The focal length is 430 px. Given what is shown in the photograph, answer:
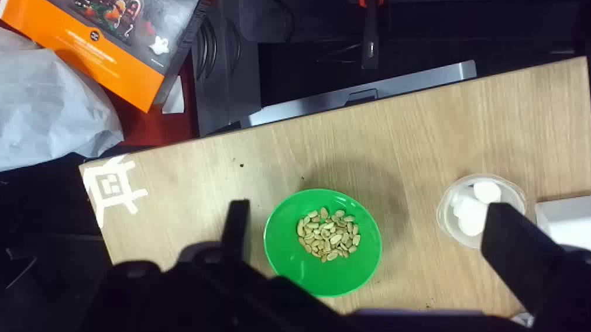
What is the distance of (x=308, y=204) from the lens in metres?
0.627

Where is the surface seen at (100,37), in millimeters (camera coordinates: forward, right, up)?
(825, -377, 248)

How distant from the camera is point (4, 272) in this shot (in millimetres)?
1467

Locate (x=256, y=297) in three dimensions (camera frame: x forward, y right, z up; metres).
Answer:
(0.091, -0.008, -0.028)

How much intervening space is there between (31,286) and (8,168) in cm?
110.4

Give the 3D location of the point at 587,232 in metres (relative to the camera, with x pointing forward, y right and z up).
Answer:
(0.506, 0.340, -0.078)

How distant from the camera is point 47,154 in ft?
2.698

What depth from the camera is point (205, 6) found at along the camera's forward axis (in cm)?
79.4

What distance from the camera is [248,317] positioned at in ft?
0.301

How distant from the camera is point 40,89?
0.791 metres

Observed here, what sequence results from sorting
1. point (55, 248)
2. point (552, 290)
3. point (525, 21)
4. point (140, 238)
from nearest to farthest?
point (552, 290) < point (525, 21) < point (140, 238) < point (55, 248)

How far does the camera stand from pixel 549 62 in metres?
0.548

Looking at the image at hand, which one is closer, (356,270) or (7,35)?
(356,270)

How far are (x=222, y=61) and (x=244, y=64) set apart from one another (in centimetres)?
16.8

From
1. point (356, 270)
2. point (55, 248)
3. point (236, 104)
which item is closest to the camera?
point (356, 270)

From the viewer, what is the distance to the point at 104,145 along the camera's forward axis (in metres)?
0.895

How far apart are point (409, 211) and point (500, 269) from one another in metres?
0.468

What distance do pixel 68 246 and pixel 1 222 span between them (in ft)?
0.778

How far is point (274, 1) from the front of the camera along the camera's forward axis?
53.9cm

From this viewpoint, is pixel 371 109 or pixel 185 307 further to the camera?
pixel 371 109

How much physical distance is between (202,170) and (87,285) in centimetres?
125.7

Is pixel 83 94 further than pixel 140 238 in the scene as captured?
Yes

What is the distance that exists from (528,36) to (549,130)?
12.4 centimetres
